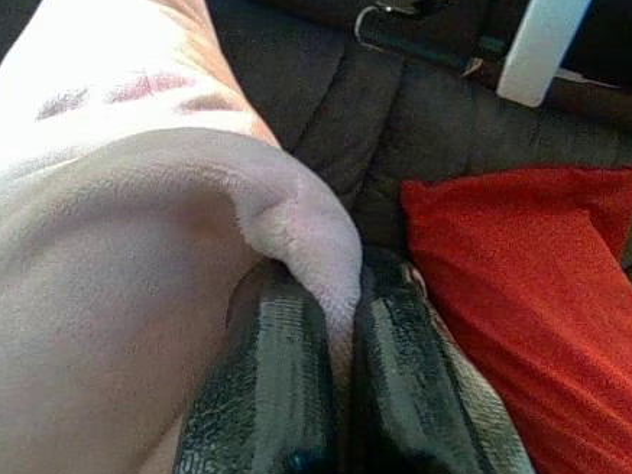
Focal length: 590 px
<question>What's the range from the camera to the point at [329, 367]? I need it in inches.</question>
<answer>2.7 in</answer>
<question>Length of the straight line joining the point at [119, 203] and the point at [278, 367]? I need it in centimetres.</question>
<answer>4.4 cm</answer>
